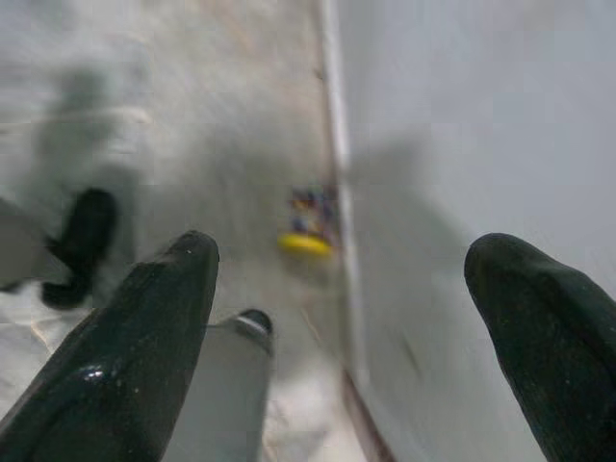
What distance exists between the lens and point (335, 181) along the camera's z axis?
597 millimetres

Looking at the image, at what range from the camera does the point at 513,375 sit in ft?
0.270

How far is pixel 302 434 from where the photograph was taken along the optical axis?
62.2cm

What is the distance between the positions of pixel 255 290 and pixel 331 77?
13.67 inches

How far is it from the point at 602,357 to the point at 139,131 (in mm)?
682

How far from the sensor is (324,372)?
24.72 inches

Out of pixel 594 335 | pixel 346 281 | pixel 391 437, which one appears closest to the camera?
pixel 594 335

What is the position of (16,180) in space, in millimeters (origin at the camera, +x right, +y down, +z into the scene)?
(-462, -72, 622)

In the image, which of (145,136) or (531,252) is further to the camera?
(145,136)

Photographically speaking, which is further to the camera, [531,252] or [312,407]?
[312,407]

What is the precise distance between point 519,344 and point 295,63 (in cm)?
65.4

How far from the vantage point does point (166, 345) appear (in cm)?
7.0

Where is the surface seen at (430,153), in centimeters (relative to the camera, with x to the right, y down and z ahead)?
(8.3, -4.9, 26.5)

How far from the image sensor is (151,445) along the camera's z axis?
68 mm

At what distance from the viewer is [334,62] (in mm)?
572

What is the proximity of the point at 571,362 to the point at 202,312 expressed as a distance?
74mm

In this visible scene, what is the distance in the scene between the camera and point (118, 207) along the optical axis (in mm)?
628

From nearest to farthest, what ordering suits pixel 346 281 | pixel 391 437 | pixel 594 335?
1. pixel 594 335
2. pixel 391 437
3. pixel 346 281

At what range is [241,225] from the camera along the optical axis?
0.635 m

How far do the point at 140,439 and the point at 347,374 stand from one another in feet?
1.915

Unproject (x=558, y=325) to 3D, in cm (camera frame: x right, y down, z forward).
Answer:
(4.3, 1.7, 6.7)

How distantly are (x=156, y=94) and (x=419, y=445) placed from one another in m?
0.614

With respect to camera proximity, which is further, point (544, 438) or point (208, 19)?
point (208, 19)
